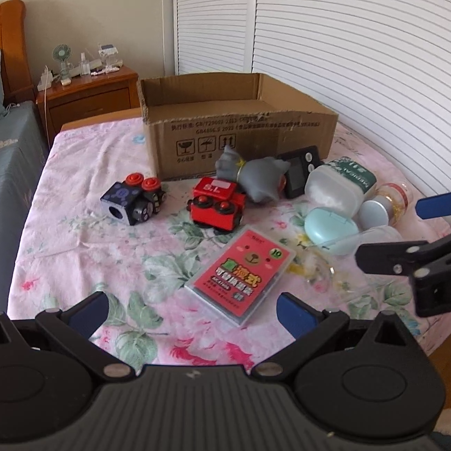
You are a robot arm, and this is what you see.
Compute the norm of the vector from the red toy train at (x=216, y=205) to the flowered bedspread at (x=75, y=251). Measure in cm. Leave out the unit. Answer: 14.0
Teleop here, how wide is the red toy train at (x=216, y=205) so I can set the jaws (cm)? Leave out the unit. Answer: 4.9
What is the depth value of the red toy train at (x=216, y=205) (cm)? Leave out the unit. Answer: 22.8
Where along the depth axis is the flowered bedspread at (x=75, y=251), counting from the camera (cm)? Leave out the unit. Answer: 23.0
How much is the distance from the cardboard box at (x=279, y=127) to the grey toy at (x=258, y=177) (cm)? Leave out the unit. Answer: 8.5
